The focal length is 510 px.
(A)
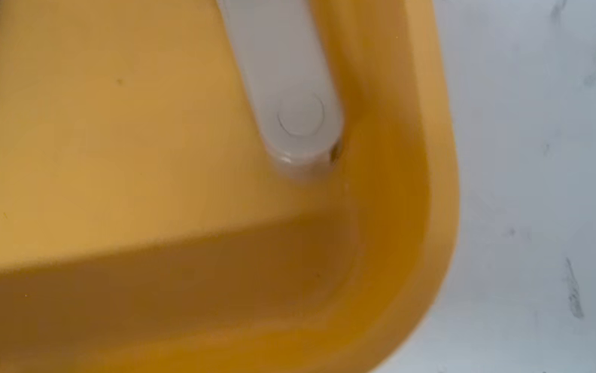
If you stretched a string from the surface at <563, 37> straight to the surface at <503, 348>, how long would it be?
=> 4.9 inches
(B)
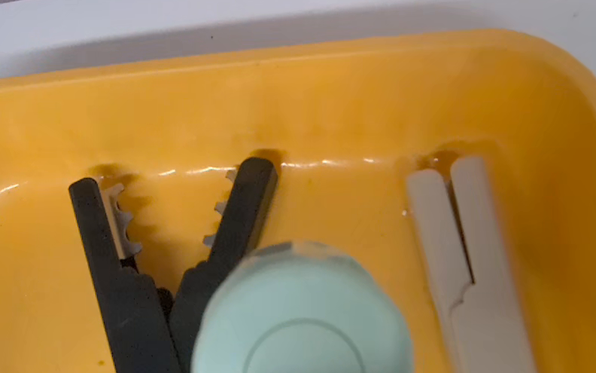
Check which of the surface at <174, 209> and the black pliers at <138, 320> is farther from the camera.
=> The surface at <174, 209>
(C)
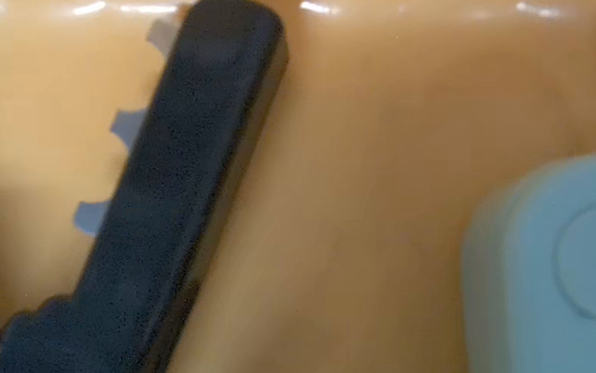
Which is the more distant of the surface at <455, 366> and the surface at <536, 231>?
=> The surface at <455, 366>
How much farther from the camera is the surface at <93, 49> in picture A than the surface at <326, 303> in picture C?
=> 4.7 inches
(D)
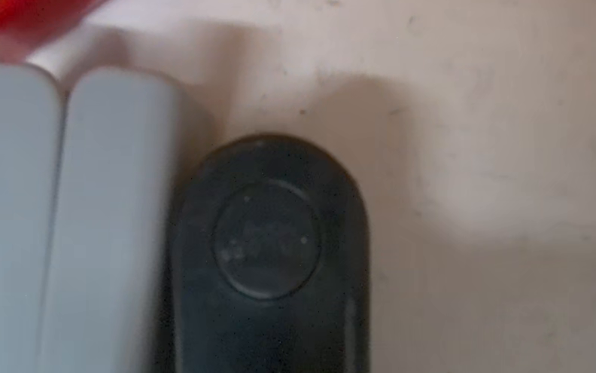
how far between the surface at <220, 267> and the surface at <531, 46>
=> 2.9 inches
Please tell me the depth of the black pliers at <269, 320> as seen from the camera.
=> 2.9 inches
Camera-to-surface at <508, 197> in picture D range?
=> 4.0 inches
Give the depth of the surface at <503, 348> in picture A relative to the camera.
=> 7.4 inches
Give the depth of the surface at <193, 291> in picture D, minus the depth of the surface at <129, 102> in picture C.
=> -1.4 inches
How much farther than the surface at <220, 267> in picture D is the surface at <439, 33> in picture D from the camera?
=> 1.1 inches
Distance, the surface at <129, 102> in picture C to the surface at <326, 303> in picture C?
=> 2.3 inches
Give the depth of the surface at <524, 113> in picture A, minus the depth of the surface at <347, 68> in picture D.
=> 4.2 inches
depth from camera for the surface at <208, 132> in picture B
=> 10.7 inches
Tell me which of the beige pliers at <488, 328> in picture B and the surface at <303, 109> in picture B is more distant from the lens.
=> The surface at <303, 109> in picture B
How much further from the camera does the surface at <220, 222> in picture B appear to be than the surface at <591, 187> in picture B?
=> 2.3 inches
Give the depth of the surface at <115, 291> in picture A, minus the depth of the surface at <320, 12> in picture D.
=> 3.5 inches
